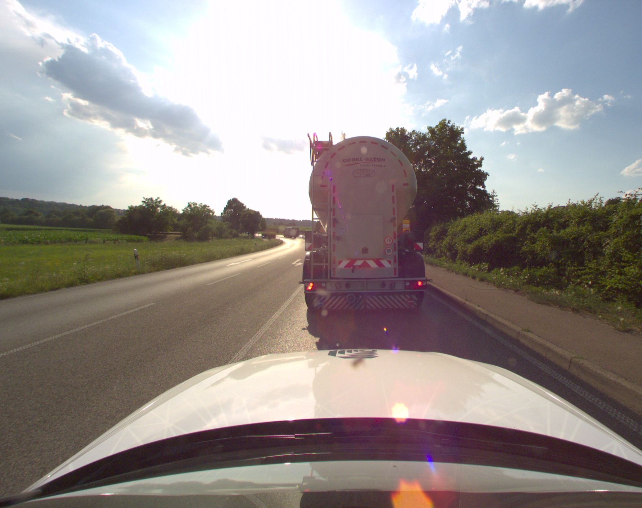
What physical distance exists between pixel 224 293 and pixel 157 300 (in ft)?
5.30

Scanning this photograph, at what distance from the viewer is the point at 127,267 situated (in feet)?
44.3

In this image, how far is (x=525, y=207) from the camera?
31.9 feet

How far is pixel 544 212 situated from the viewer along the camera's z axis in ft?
28.4

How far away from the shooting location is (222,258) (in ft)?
76.0

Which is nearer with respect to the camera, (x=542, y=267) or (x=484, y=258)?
(x=542, y=267)

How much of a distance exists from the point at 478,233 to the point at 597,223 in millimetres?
5395

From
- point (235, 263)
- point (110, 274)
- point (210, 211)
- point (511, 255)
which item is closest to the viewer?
point (511, 255)

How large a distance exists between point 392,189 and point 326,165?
4.92ft

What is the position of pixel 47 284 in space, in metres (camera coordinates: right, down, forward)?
(-8.20, 0.85, 9.94)

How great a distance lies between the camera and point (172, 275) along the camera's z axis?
42.9 ft

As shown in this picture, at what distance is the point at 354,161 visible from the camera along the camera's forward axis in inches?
241

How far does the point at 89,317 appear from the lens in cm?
631

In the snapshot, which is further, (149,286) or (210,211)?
(210,211)

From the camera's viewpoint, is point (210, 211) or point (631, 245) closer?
point (631, 245)

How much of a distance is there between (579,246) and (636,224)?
1.23m

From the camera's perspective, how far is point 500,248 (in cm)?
956

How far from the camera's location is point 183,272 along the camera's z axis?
46.0 feet

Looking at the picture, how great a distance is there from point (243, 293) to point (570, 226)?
9.19 metres

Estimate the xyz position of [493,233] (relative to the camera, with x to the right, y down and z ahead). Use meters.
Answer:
(6.39, -0.74, 10.48)

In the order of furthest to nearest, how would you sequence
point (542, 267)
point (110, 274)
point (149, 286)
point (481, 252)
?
point (110, 274) > point (481, 252) > point (149, 286) > point (542, 267)

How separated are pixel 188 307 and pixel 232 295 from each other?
150cm

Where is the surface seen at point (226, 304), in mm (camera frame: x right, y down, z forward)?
(-2159, 1138, 7274)
